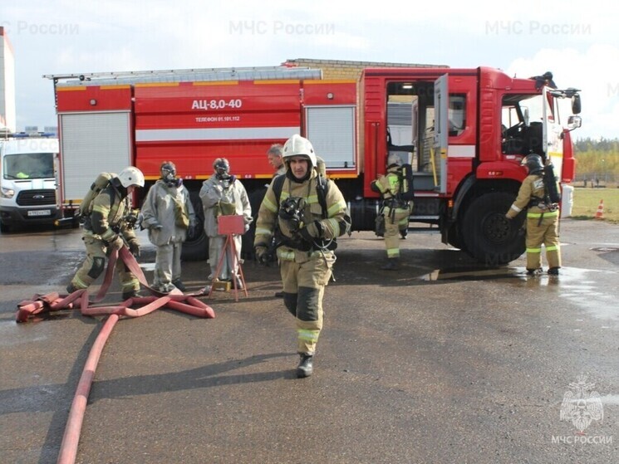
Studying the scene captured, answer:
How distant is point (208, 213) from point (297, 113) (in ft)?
8.69

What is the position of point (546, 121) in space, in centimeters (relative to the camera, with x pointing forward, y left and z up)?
(933, -360, 168)

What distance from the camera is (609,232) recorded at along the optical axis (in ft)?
50.3

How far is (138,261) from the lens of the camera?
1051 centimetres

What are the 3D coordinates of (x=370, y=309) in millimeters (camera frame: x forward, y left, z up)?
(6899, -691, -868)

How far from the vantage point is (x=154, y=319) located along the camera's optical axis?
21.1ft

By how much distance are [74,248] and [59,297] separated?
579cm

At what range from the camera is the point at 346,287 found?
319 inches

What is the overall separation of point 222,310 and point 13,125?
79.6 m

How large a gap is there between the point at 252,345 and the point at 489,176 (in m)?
5.43

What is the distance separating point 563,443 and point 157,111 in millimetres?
8078

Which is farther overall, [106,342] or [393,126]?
[393,126]

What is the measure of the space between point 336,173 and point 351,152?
0.41 meters

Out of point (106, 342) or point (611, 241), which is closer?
point (106, 342)

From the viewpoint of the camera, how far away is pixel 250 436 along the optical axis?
3664 mm

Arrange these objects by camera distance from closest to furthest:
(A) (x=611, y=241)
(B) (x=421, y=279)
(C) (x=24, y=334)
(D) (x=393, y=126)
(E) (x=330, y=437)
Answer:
(E) (x=330, y=437)
(C) (x=24, y=334)
(B) (x=421, y=279)
(D) (x=393, y=126)
(A) (x=611, y=241)

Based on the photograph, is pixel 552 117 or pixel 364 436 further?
pixel 552 117

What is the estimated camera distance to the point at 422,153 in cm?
1064

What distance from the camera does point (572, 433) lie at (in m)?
3.68

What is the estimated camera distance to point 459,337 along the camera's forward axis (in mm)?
5770

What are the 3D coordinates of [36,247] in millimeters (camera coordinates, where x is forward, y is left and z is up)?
(12528, 5565, -322)

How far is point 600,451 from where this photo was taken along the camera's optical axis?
346 cm

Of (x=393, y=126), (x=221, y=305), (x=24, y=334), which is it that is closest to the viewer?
(x=24, y=334)
